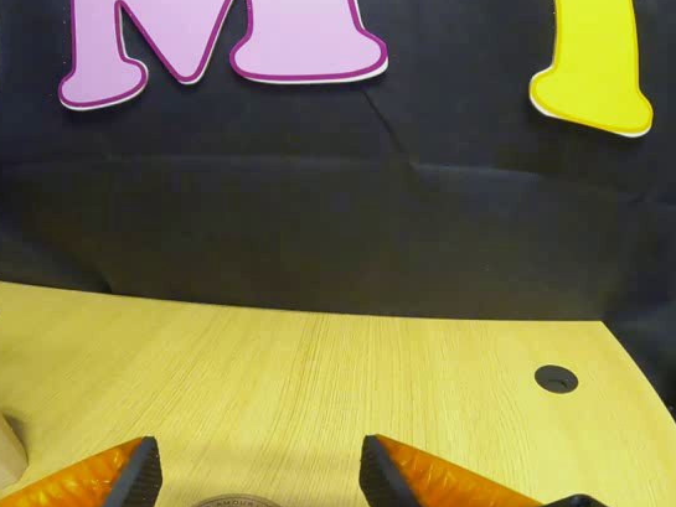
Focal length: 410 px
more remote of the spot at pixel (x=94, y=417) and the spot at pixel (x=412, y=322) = spot at pixel (x=412, y=322)
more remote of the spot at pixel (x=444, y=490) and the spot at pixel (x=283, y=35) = spot at pixel (x=283, y=35)
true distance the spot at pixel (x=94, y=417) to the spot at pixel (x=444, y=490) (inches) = 14.5
